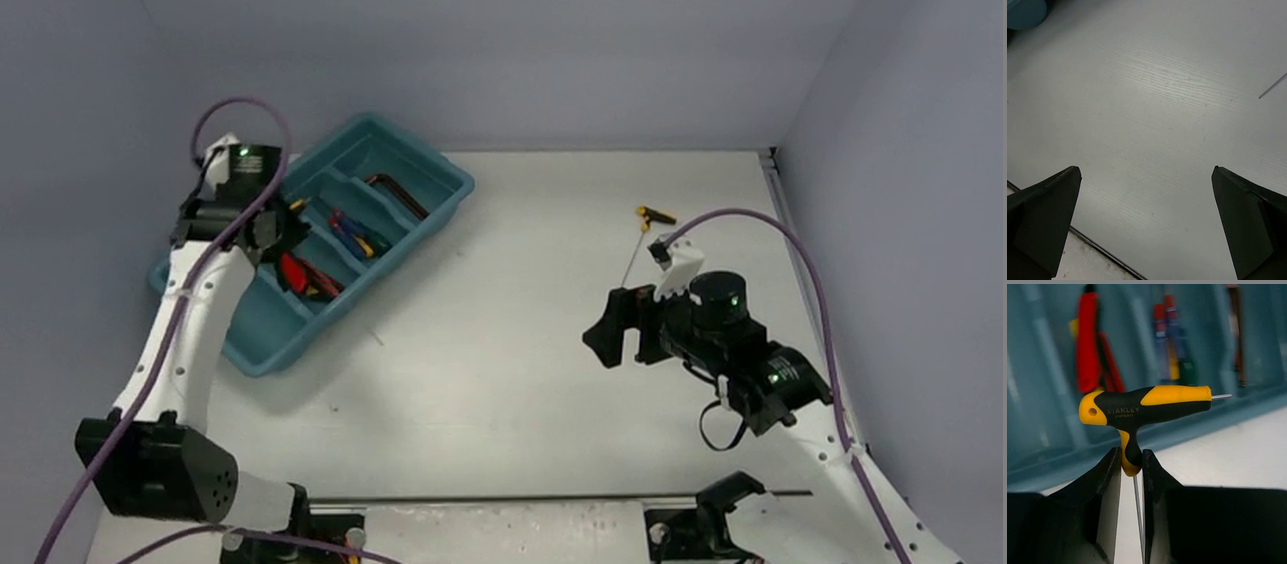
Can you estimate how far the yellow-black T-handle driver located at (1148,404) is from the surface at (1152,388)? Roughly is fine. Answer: 9mm
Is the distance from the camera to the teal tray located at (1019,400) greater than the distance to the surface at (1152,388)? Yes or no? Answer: yes
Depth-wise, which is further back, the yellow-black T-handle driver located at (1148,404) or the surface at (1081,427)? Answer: the surface at (1081,427)
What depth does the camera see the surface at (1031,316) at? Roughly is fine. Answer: 264mm
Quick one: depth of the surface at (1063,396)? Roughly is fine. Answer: 278mm
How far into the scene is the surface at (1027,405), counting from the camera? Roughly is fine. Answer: 320mm
